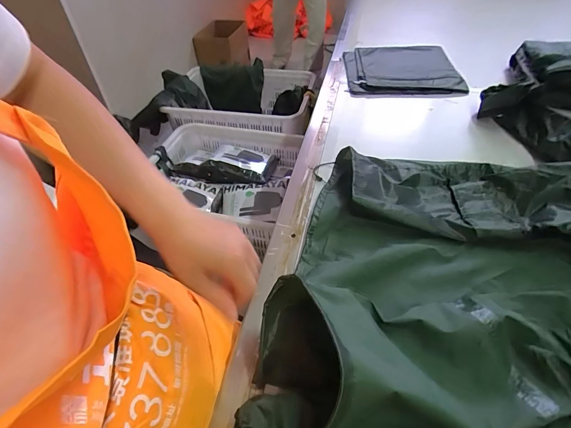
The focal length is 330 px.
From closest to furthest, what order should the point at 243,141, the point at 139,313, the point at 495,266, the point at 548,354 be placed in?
the point at 139,313 < the point at 548,354 < the point at 495,266 < the point at 243,141

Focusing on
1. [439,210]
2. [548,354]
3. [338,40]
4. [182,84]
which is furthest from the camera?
[182,84]

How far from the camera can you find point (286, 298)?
391 millimetres

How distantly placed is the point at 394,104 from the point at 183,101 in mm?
1243

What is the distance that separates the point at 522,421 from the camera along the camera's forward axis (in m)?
0.314

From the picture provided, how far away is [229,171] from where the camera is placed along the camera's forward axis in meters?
1.384

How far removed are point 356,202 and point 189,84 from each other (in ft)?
5.194

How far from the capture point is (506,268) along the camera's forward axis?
468 mm

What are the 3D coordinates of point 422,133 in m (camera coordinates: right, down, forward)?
(0.385, -0.226, 0.921)

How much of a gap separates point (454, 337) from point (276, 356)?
200 mm

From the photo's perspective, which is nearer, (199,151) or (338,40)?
(338,40)

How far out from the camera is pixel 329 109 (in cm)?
83.2

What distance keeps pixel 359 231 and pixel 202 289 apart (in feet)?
0.954

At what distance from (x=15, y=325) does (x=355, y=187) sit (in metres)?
0.458

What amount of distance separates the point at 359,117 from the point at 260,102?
4.049ft

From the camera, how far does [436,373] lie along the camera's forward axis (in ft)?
1.179

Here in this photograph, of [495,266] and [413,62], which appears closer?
[495,266]

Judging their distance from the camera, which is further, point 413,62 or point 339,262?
point 413,62

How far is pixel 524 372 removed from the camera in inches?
13.93

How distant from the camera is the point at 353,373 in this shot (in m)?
0.250

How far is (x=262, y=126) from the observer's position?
63.32 inches

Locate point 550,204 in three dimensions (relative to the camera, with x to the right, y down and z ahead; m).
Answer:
(0.427, -0.015, 0.530)

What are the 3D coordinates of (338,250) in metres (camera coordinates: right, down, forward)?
(0.081, 0.056, 0.509)
